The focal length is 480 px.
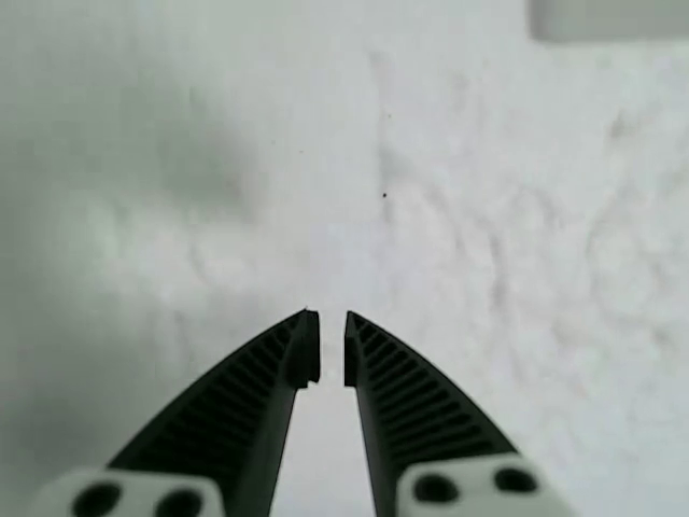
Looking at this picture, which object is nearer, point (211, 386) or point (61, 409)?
point (211, 386)

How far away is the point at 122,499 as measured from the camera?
71 millimetres

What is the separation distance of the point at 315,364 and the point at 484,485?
5.9 cm

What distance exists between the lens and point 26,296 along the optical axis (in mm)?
164

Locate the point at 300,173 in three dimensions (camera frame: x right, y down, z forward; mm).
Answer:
(-13, -25, 143)

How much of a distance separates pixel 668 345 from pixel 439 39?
5.46 inches

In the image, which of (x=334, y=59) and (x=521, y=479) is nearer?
(x=521, y=479)

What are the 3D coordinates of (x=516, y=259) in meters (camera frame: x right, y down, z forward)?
(0.056, 0.000, 0.159)

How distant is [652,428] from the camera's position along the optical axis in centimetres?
19.9

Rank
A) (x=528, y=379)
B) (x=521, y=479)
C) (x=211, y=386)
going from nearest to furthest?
1. (x=521, y=479)
2. (x=211, y=386)
3. (x=528, y=379)

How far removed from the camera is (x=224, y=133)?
137 mm

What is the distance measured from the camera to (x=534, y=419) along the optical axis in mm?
196

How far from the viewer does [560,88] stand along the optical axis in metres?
0.133

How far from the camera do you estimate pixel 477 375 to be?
18.4cm

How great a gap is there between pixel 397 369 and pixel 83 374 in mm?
133

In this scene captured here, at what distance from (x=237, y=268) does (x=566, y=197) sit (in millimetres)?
106

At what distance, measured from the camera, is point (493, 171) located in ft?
0.473

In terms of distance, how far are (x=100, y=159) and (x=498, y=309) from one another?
135 mm

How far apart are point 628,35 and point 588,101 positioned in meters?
0.018

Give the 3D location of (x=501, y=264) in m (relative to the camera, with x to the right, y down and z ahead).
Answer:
(0.052, 0.002, 0.160)

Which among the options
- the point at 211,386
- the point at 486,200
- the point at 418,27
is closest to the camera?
the point at 211,386

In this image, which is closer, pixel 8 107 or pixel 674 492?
pixel 8 107

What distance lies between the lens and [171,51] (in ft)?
0.414
